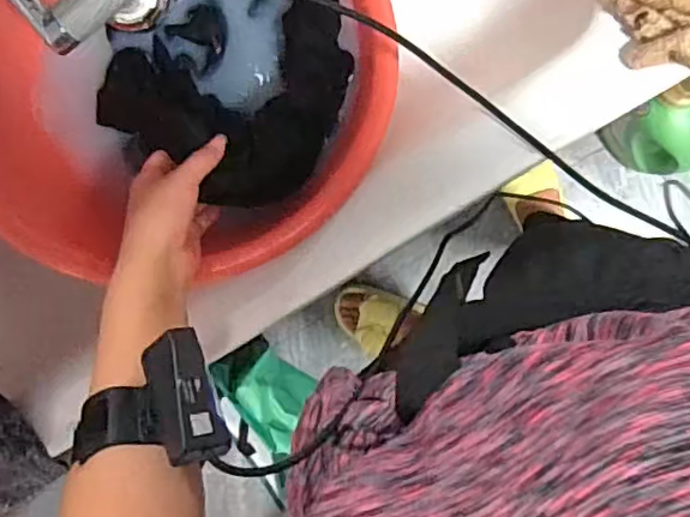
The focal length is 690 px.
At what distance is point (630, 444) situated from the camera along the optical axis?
0.783 feet

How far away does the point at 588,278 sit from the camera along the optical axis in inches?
28.05

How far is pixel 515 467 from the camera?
27.5 centimetres

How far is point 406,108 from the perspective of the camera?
0.55m

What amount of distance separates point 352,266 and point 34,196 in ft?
0.89

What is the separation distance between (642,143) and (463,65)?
0.64 metres

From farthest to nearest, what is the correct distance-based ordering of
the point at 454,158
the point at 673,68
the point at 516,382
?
the point at 454,158, the point at 673,68, the point at 516,382

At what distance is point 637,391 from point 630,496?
0.04 m

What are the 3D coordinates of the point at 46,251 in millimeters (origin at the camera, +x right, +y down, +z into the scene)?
(-244, -7, 564)

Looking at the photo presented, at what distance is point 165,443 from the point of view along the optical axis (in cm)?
37.9

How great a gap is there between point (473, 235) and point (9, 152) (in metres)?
0.89

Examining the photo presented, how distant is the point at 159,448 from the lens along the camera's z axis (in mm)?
382

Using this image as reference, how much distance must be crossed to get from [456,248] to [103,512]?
1.01 m

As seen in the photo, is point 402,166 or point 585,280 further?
point 585,280

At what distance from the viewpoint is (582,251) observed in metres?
0.71

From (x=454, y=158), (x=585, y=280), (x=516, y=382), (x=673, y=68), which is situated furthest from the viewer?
(x=585, y=280)

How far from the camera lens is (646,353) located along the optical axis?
27.0cm

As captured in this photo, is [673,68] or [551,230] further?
[551,230]

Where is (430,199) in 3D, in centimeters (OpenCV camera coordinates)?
(6.7, -4.8, 54.3)

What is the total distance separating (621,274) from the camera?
2.295 feet

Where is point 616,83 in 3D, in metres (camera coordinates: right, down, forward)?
(0.197, -0.128, 0.493)

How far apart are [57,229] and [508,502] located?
452mm
